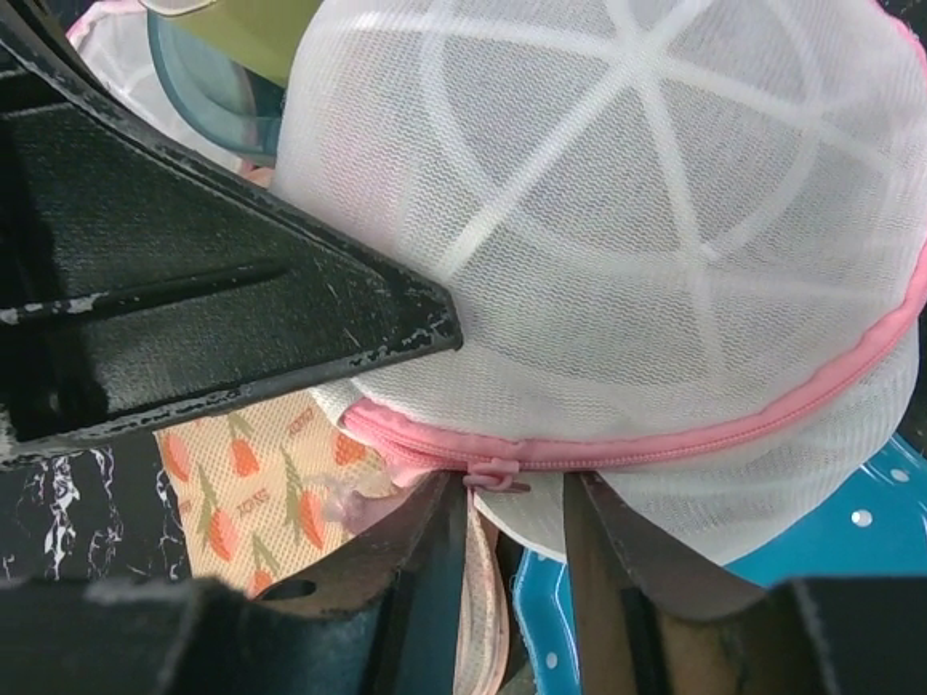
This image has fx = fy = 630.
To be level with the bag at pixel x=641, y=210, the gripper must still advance 36mm.
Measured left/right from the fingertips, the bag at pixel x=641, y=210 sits 28mm right.
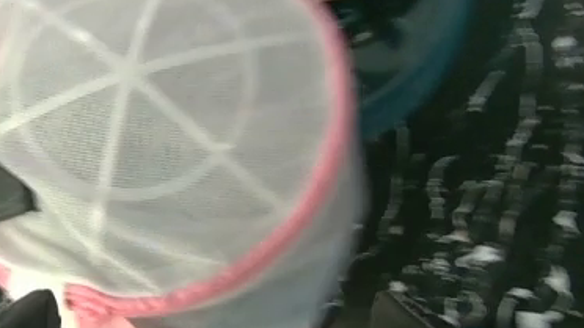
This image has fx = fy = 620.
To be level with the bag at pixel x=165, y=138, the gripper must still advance 80mm.
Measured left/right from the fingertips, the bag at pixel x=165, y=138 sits 16mm left.
